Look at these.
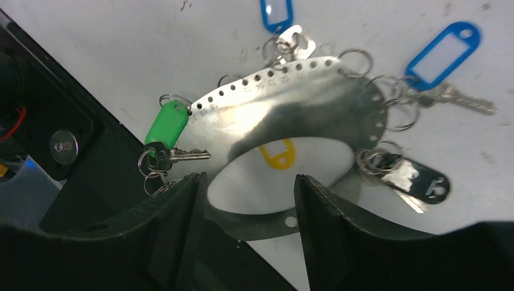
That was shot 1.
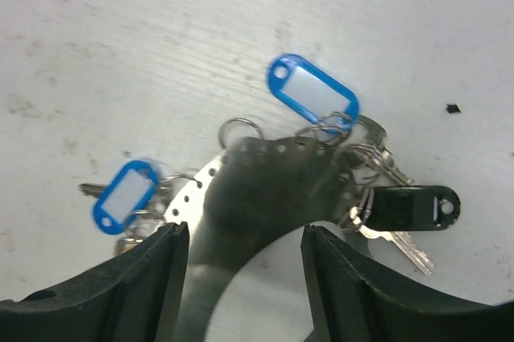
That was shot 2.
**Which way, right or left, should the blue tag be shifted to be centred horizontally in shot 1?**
left

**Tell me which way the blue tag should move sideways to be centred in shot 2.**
right

